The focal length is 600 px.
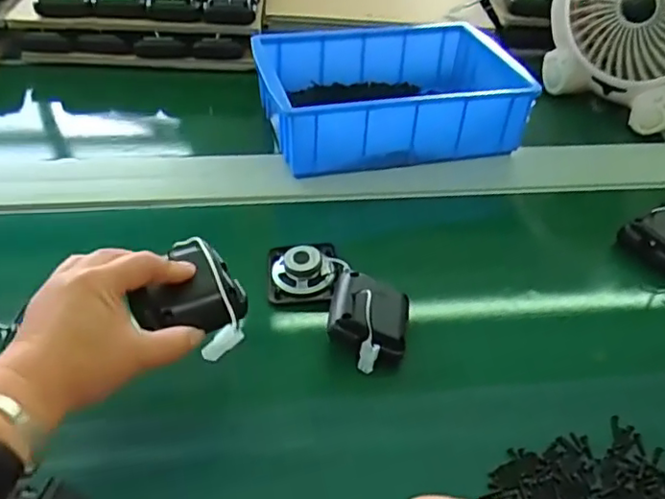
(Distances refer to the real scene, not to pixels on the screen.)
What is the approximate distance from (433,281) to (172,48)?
637mm

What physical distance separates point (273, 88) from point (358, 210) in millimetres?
459

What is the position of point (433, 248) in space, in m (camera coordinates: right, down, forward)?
(0.189, -0.003, 1.131)

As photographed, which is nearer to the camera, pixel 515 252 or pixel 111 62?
pixel 111 62

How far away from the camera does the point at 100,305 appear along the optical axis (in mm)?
343

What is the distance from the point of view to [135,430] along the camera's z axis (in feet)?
1.666

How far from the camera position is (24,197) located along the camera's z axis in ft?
3.245

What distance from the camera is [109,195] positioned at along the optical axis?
1027mm

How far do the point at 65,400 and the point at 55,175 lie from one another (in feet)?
2.513

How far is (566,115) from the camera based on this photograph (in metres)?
0.860

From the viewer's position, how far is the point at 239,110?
96.1cm

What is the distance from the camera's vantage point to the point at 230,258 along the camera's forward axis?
3.581 feet

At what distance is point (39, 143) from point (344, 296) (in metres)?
0.694

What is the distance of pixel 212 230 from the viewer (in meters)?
1.077

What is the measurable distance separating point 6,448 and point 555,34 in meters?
0.810

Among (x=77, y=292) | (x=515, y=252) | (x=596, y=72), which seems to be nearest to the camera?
(x=77, y=292)

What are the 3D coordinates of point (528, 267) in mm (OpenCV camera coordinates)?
(347, 31, 1067)

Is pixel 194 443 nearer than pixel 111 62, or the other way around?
pixel 194 443

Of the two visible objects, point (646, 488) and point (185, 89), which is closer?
point (646, 488)

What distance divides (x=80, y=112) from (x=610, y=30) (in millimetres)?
764

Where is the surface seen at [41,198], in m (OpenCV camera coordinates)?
(-0.485, -0.086, 1.004)

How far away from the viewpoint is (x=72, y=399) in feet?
1.055

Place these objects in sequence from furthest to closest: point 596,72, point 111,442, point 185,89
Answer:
point 185,89 → point 596,72 → point 111,442
